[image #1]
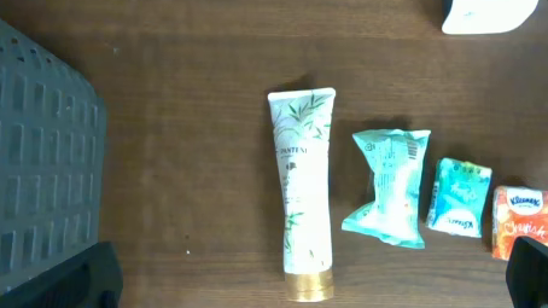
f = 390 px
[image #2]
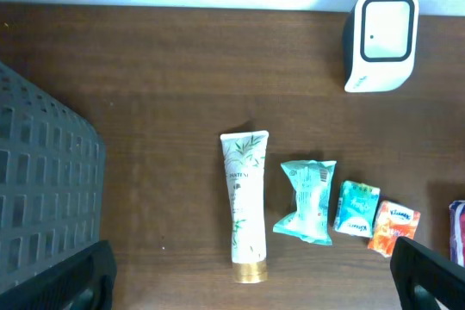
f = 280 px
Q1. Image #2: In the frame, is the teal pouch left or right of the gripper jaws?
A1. Right.

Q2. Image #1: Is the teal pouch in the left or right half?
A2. Right.

